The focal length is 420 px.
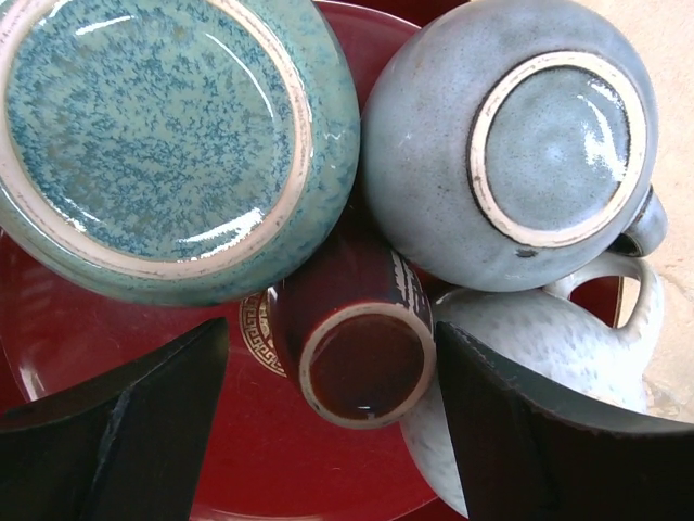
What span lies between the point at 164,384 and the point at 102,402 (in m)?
0.018

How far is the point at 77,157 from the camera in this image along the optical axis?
95 mm

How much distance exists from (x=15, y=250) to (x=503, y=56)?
20.3 cm

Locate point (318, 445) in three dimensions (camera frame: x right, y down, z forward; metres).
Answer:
(-0.019, 0.098, 0.227)

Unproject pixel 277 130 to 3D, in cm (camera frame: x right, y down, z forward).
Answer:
(-1.9, -3.2, 10.3)

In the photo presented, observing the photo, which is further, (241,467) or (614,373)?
(241,467)

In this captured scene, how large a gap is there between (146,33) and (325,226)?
0.063 meters

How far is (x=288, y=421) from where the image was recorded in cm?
22.1

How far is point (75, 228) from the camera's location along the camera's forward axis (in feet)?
0.327

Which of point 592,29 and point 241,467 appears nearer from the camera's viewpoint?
point 592,29

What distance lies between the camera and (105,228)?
3.99 inches

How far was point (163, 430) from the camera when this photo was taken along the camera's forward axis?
0.317 ft

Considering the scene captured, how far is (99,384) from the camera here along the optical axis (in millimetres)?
90

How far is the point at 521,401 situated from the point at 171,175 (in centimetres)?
9.2

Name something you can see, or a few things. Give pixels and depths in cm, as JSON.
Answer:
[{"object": "white speckled mug", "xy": [543, 348], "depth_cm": 14.5}, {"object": "dark red tray", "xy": [130, 325], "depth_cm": 19.5}, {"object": "teal bowl", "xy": [152, 130], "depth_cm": 9.7}, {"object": "grey-blue mug", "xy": [433, 163], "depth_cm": 11.6}, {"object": "small dark red mug", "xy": [363, 375], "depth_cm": 12.3}]

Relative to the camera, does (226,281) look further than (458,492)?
No

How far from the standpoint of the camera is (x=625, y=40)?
0.399ft

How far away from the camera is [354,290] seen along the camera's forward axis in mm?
122
